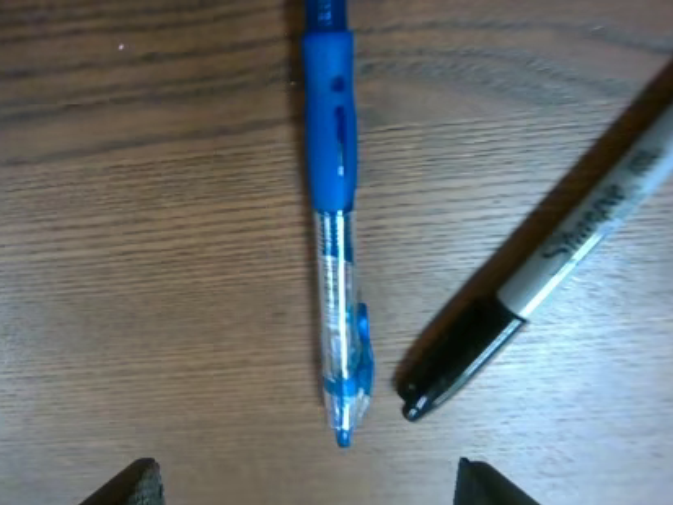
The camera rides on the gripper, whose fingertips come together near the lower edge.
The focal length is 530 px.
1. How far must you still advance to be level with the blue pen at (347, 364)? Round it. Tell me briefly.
Close to 0.07 m.
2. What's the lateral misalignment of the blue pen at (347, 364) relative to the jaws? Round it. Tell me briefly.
I'd say 0.01 m to the right.
